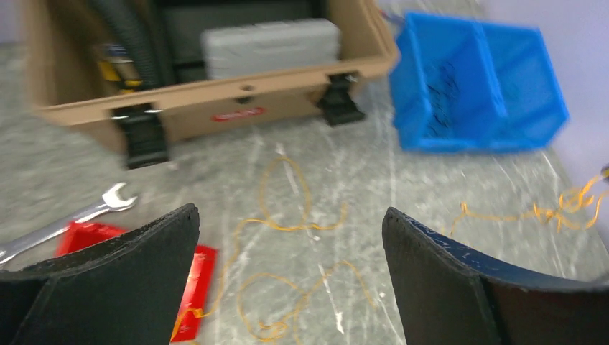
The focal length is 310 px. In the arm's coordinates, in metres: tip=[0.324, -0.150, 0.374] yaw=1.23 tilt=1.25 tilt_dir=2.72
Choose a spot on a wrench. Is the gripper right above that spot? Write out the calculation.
Wrench: pixel (113, 204)
Spot straight below the gripper: (246, 262)
Offset right in the picture ≈ -0.201 m
Offset up in the picture ≈ 0.076 m
Picture right, in the arm's axes = (cos(yaw), sin(yaw)) = (cos(1.23), sin(1.23)) = (0.334, 0.942)
Picture up, in the arm's axes = (-sin(yaw), cos(yaw)) = (-0.942, 0.334)
Move = offset right * picture right + offset up * picture up = -0.201 * (0.334, 0.942) + 0.076 * (-0.942, 0.334) = (-0.139, -0.164) m
Goal = tip + move = (0.324, -0.150) + (-0.139, -0.164) = (0.185, -0.314) m
Length of the move = sqrt((-0.139)^2 + (-0.164)^2) = 0.215 m
Lined up (within 0.02 m)? 0.215 >= 0.02, so no
